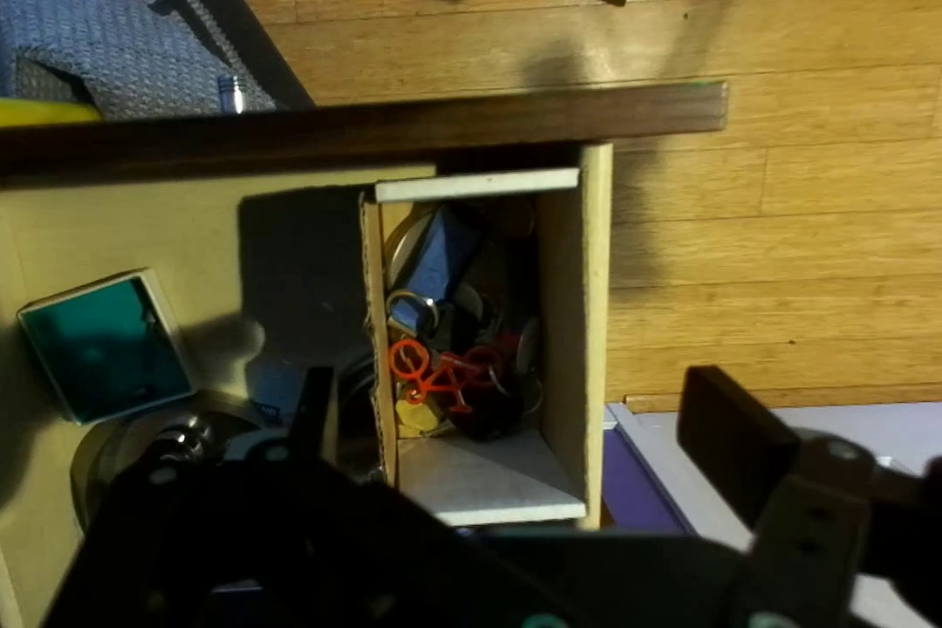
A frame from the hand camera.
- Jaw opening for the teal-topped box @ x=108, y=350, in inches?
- A grasp on the teal-topped box @ x=108, y=350 requires a jaw opening of about 2.7 inches.
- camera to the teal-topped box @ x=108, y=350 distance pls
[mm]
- Relative to the camera, the teal-topped box @ x=108, y=350 sits at a depth of 345 millimetres.
